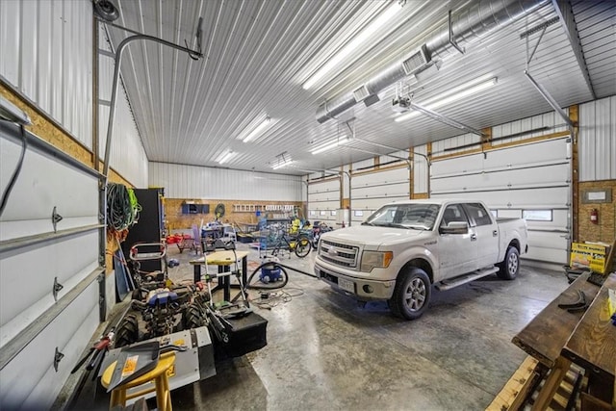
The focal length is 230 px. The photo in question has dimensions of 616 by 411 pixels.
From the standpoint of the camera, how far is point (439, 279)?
11.9 feet

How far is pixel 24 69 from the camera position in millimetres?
1651

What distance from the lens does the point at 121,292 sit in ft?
13.7

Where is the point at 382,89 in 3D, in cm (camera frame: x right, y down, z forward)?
(138, -214, 420)

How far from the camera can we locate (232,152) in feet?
36.6

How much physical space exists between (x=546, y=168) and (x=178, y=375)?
9719 millimetres

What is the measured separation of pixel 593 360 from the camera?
1208 mm

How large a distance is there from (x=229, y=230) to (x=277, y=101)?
746cm

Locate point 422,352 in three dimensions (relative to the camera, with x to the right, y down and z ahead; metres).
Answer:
(1.30, 1.68, 2.58)

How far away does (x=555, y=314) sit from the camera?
1.97 meters

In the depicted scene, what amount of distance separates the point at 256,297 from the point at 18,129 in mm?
3751

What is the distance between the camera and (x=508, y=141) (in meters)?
7.46

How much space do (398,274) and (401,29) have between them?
3.68 metres

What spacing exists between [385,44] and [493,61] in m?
2.37

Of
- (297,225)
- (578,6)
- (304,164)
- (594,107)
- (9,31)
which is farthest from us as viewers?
(304,164)

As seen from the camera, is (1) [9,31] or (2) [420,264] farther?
(2) [420,264]

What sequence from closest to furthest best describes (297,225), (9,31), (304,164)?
(9,31), (297,225), (304,164)

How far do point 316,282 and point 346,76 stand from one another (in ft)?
14.7

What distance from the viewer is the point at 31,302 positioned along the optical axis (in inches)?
62.2

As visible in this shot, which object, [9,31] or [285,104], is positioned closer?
[9,31]

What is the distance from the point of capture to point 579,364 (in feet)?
3.83

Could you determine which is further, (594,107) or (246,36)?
(594,107)

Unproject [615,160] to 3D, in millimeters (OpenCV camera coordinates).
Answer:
(7535, -1108, 5547)
